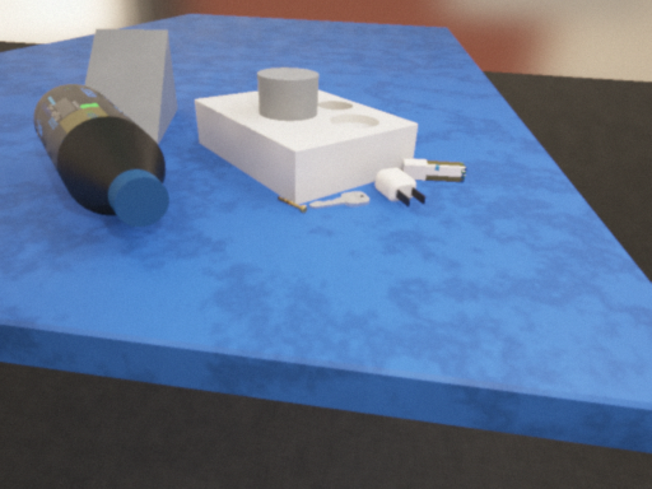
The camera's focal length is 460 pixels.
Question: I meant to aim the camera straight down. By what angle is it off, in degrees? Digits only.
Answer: 59

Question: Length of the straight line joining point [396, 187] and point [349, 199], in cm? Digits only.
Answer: 3.5

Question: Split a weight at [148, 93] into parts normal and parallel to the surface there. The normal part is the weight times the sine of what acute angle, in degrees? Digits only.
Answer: 58

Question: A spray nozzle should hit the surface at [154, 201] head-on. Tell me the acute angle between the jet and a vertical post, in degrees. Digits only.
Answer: 90

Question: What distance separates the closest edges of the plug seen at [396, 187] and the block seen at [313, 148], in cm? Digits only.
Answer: 1.2

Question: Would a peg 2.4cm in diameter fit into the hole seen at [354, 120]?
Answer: Yes

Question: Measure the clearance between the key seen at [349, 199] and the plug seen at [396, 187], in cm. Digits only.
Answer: 1.3

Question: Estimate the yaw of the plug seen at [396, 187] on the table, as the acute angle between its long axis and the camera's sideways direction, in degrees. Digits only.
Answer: 68

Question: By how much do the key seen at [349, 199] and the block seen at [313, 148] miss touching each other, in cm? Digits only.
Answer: 0.7

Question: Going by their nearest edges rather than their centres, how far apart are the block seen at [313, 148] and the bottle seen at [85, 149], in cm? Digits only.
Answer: 6.7

